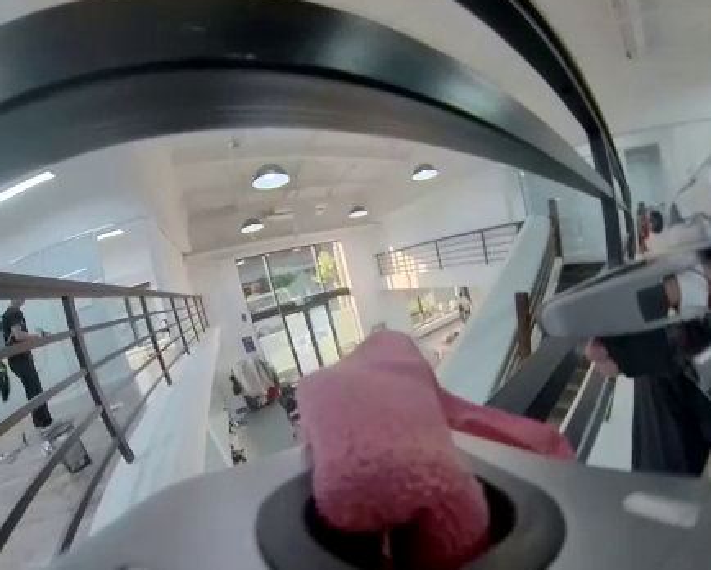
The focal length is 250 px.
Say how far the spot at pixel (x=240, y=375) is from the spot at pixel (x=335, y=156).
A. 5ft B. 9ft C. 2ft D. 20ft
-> D.
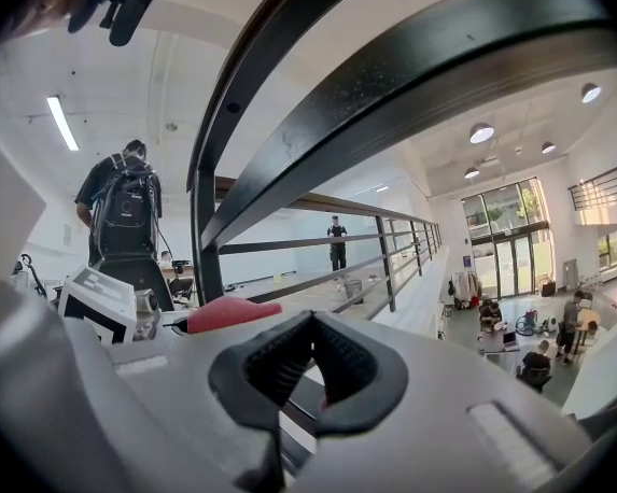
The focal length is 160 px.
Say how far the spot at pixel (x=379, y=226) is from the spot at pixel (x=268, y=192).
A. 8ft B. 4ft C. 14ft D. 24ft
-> B.
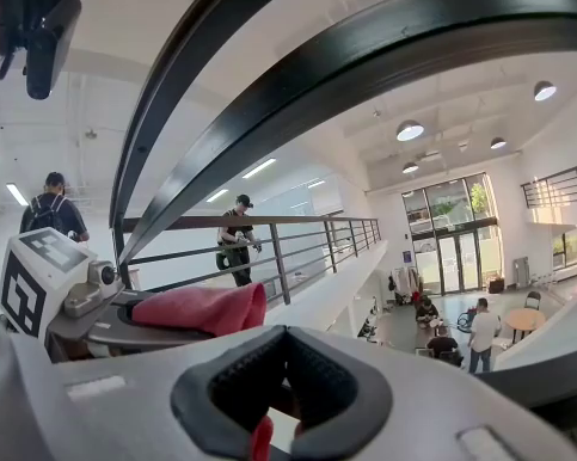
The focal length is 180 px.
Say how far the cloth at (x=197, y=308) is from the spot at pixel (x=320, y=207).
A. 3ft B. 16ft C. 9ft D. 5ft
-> B.
